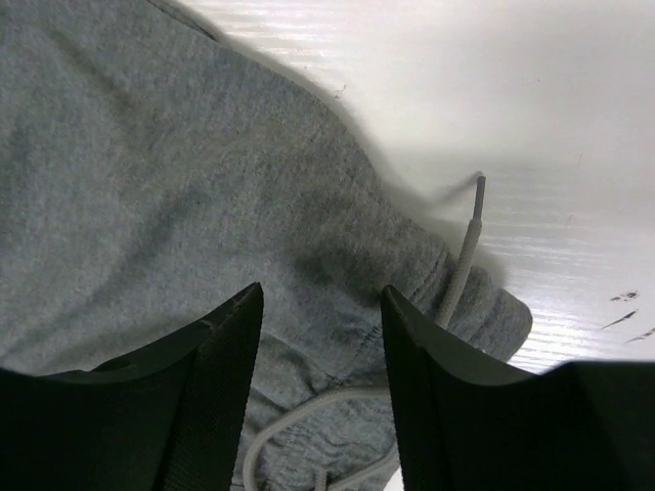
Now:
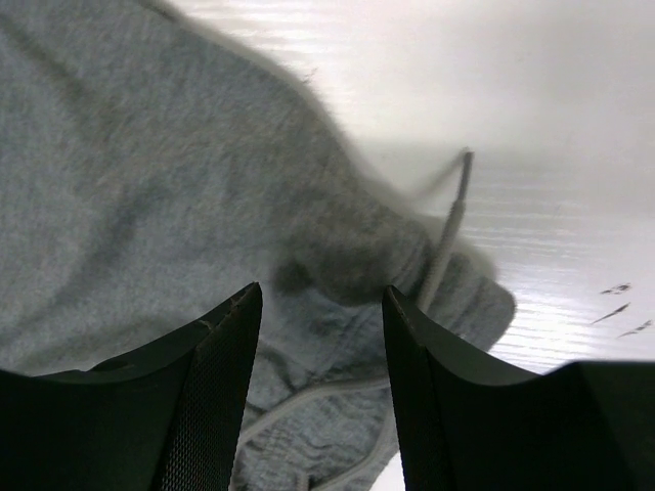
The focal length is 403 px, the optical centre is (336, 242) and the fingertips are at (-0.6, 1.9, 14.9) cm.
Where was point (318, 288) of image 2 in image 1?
[342, 297]
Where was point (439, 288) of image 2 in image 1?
[460, 301]
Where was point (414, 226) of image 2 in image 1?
[436, 239]
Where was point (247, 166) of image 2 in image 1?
[280, 174]
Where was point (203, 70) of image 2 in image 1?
[242, 85]
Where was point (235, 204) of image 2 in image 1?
[268, 209]
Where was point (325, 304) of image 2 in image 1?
[348, 313]
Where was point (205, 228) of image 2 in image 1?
[238, 232]
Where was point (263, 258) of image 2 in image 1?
[290, 264]
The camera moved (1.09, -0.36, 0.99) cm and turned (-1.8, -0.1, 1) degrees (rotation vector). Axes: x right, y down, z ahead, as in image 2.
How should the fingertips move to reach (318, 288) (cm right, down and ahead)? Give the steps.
Same point in image 1: (342, 297)
Lens distortion: small
Without the rotation = (342, 297) rotated by (1.8, 0.1, -1) degrees = (344, 284)
Disparity in x = 344 - 318 = 26 px
Pixels from centre = 344 - 336 = 8 px
Depth = (focal length * move right - pixels from centre * move ahead) / disparity = (403 * 1.09 - 8 * 0.99) / 26 = (439.27 - 7.92) / 26 = 431.35 / 26 = 16.6 cm
Right of the camera = (x - centre x) * depth / focal length = (318 - 336) * 16.6 / 403 = -0.7 cm
Down from the camera = (y - centre y) * depth / focal length = (288 - 242) * 16.6 / 403 = 1.9 cm
From the fingertips = (right, down, depth) - fingertips = (-0.7, 1.9, 16.6) - (-0.6, 1.9, 14.9) = (-0.1, 0.0, 1.7) cm
Would closing now pinch that exact spot? maybe
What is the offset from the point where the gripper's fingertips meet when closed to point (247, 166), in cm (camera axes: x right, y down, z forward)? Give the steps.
Same point in image 1: (280, 174)
Lens distortion: small
Without the rotation = (280, 174) rotated by (1.8, 0.1, -1) degrees = (279, 162)
Disparity in x = 279 - 247 = 32 px
Pixels from centre = 279 - 336 = -57 px
Depth = (focal length * move right - pixels from centre * move ahead) / disparity = (403 * 1.09 - (-57) * 0.99) / 32 = (439.27 - (-56.43)) / 32 = 495.7 / 32 = 15.5 cm
Right of the camera = (x - centre x) * depth / focal length = (247 - 336) * 15.5 / 403 = -3.4 cm
Down from the camera = (y - centre y) * depth / focal length = (166 - 242) * 15.5 / 403 = -2.9 cm
From the fingertips = (right, down, depth) - fingertips = (-3.4, -2.9, 15.5) - (-0.6, 1.9, 14.9) = (-2.8, -4.8, 0.6) cm
Would closing now pinch that exact spot? no
